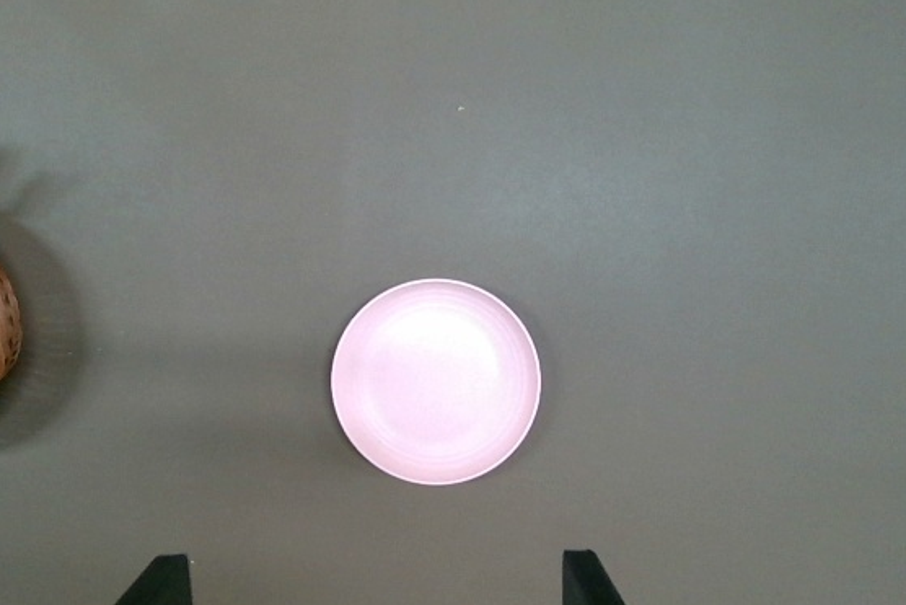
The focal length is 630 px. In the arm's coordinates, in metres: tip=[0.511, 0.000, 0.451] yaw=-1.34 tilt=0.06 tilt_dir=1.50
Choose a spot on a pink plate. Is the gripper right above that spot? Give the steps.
Pink plate: at (434, 380)
Where the gripper would land: (431, 352)
Error right in the picture ≈ 0.002 m
Error up in the picture ≈ -0.027 m
Picture right, in the arm's axes = (cos(yaw), sin(yaw)) = (cos(-1.34), sin(-1.34)) = (0.229, -0.973)
Picture up, in the arm's axes = (-sin(yaw), cos(yaw)) = (0.973, 0.229)
Move = error right * picture right + error up * picture up = 0.002 * (0.229, -0.973) + (-0.027) * (0.973, 0.229) = (-0.026, -0.008) m
Goal = tip + move = (0.511, 0.000) + (-0.026, -0.008) = (0.485, -0.008) m
Distance to move = sqrt((-0.026)^2 + (-0.008)^2) = 0.027 m
Lined up (within 0.02 m)? 0.027 >= 0.02, so no
